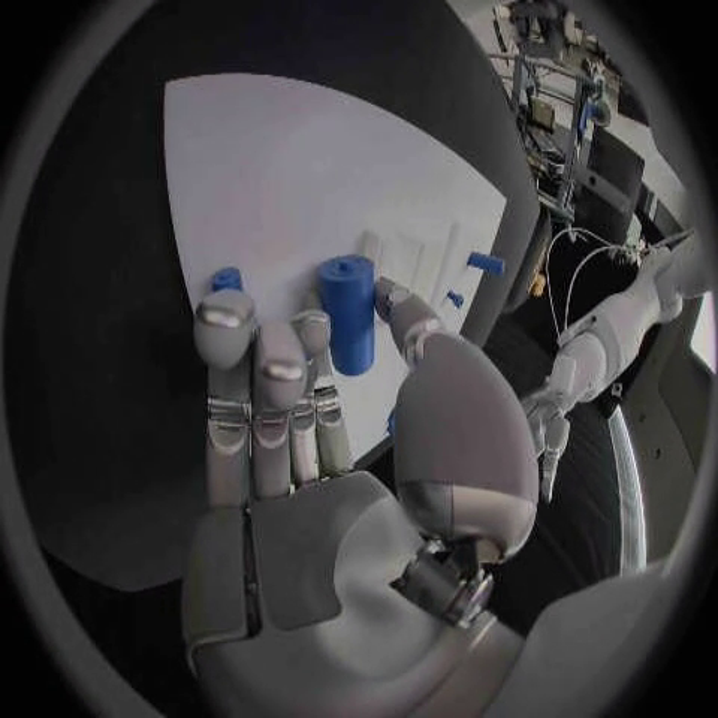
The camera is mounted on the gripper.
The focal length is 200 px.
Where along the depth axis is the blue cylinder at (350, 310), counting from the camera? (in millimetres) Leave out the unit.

117

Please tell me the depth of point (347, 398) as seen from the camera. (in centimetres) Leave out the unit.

21.2

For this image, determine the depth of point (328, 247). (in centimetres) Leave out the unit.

11.4

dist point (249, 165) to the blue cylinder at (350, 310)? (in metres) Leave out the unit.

0.082

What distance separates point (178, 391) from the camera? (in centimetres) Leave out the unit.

9.9

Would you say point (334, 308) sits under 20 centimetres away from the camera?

Yes.

